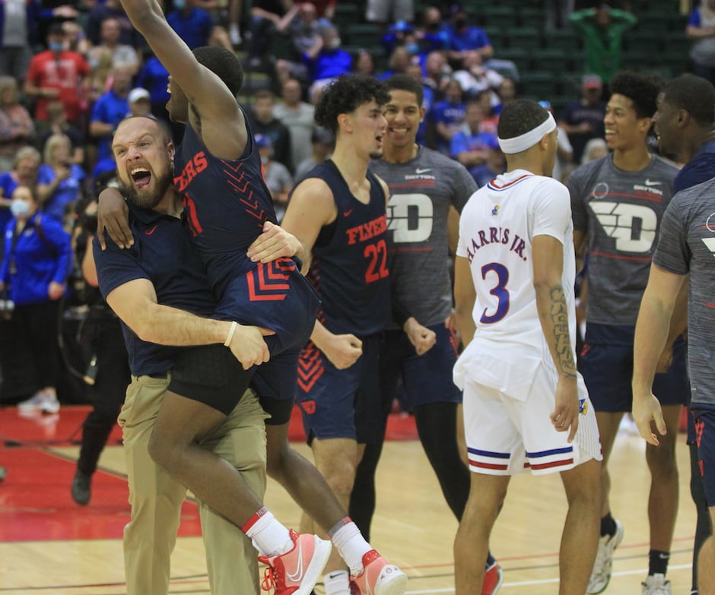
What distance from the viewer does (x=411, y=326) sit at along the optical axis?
5.95 meters

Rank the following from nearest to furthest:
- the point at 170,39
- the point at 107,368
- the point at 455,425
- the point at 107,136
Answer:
the point at 170,39
the point at 455,425
the point at 107,368
the point at 107,136

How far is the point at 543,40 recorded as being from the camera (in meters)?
18.8

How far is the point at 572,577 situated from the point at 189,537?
3.06 metres

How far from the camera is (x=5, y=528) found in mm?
7648

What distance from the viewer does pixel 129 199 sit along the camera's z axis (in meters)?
4.49

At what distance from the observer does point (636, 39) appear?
18.9m

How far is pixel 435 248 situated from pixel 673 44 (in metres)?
13.8

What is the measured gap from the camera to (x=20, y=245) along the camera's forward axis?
39.4 ft

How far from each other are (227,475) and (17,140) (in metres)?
10.5

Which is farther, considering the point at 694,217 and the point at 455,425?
the point at 455,425

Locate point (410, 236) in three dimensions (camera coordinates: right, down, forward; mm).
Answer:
(249, -287, 6242)

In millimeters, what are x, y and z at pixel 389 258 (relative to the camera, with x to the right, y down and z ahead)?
(146, -175, 5975)

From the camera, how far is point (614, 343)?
6.03 metres

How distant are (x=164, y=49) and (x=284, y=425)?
150 cm

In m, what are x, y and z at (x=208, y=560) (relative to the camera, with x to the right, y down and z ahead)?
(-0.49, 0.86, 4.31)

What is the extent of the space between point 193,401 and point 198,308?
35 centimetres

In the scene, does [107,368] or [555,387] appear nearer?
[555,387]

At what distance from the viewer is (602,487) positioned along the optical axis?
20.0 ft

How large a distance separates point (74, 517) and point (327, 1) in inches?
425

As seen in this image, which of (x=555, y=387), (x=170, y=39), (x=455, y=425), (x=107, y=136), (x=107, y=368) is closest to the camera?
(x=170, y=39)

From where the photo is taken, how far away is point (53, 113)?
1446 centimetres

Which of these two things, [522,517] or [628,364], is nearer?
[628,364]
